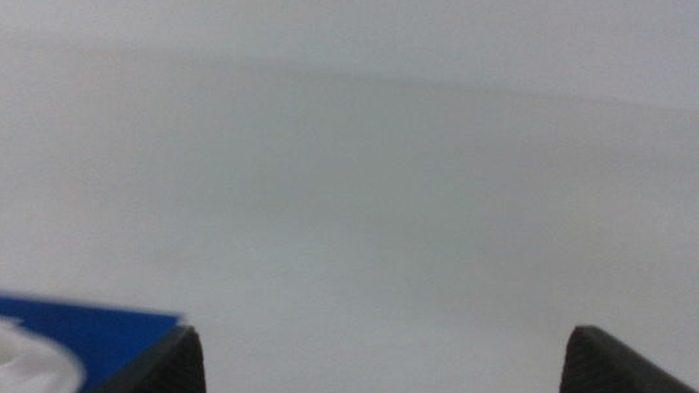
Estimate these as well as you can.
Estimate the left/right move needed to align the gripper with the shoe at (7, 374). left 8.0 inches
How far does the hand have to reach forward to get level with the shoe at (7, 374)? around 7.2 inches
